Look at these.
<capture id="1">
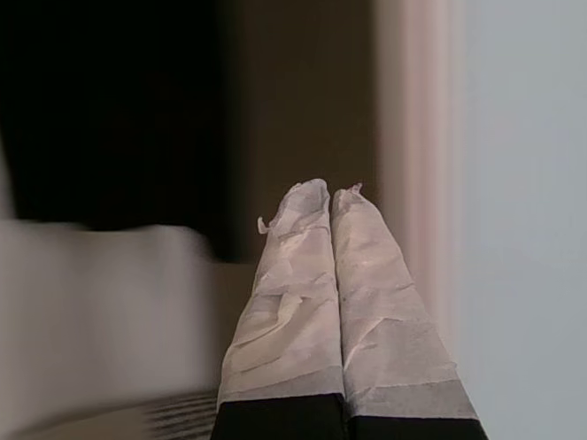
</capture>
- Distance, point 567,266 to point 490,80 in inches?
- That's roughly 4.8 inches.
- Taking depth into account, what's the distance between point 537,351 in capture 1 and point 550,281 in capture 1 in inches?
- Roughly 1.7 inches in a straight line.
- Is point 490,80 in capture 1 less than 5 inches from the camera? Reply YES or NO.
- NO
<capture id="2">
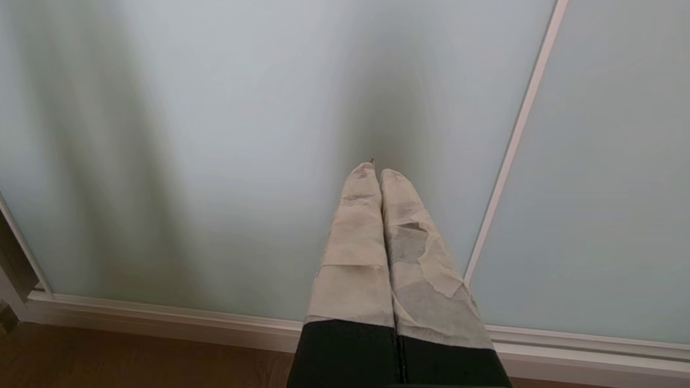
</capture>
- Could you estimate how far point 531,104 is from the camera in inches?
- 21.3 inches from the camera.
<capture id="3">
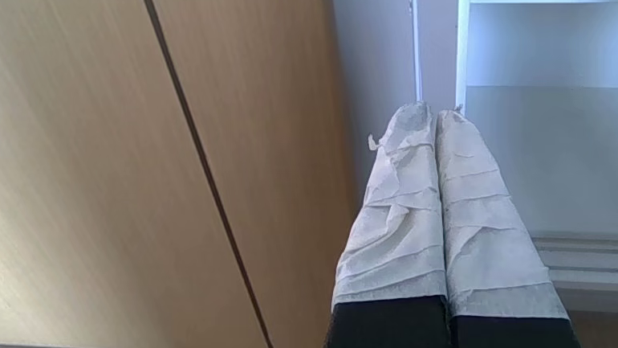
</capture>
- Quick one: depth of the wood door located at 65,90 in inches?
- I'd say 19.7 inches.
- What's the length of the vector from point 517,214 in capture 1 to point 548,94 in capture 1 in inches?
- About 2.6 inches, straight-line.
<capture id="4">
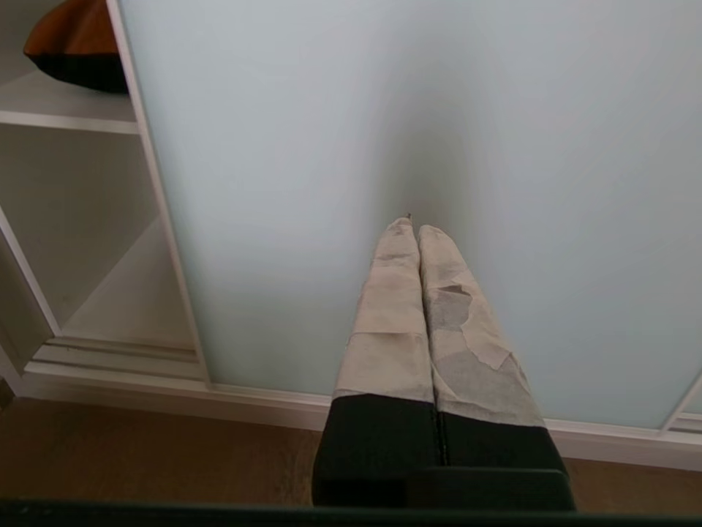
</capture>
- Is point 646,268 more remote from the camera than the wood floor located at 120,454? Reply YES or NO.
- NO
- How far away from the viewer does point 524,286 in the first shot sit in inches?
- Somewhere near 13.3 inches.
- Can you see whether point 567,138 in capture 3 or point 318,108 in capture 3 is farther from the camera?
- The farther one is point 567,138 in capture 3.
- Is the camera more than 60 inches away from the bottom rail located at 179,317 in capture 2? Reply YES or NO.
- NO
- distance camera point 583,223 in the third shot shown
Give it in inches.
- About 35.7 inches.
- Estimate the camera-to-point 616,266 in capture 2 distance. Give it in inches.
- It's roughly 27.7 inches from the lens.
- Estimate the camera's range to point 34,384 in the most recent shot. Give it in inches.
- It's roughly 36.7 inches from the lens.
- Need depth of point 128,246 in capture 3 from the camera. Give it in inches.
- I'd estimate 25.1 inches.
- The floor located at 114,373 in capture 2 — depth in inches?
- That's 32.2 inches.
